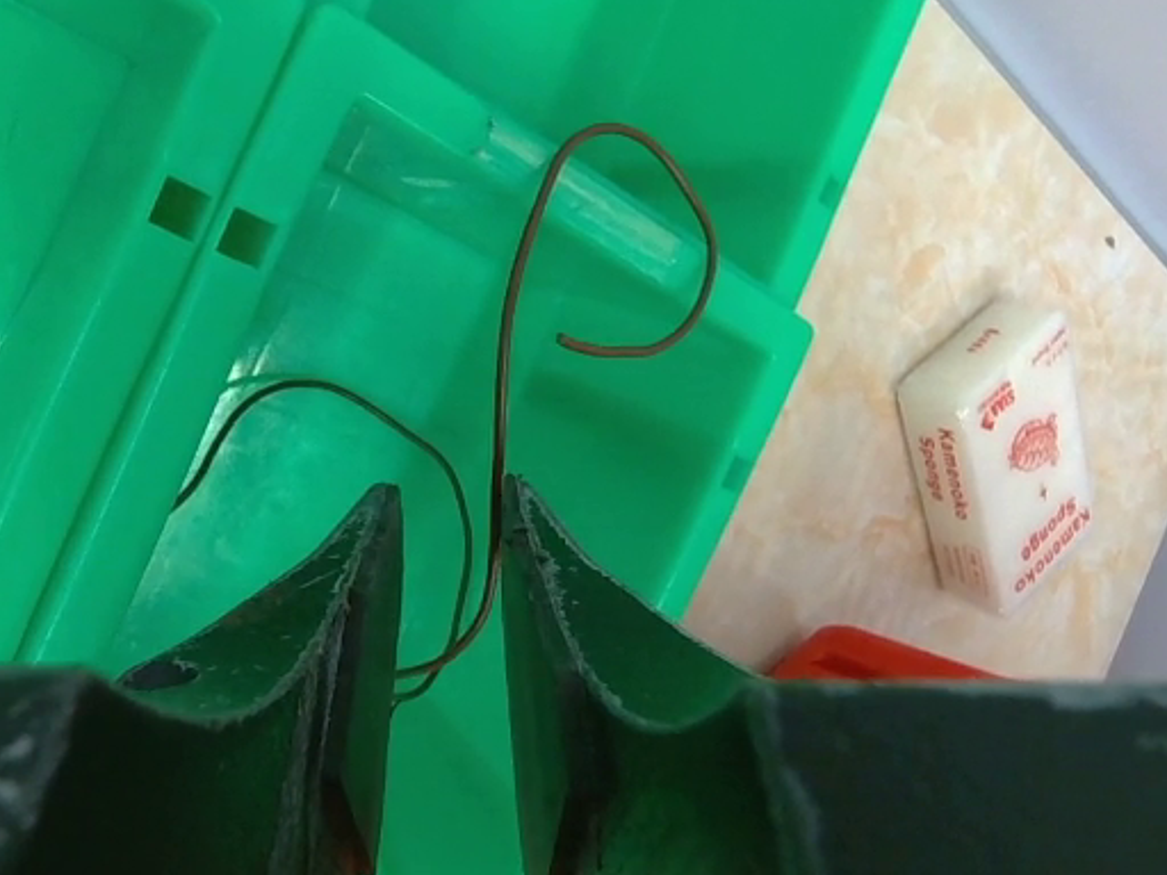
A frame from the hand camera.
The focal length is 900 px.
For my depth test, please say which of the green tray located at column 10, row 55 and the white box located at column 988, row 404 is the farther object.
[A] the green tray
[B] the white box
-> B
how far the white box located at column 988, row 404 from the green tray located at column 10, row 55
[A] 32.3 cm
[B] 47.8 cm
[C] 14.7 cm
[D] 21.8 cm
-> A
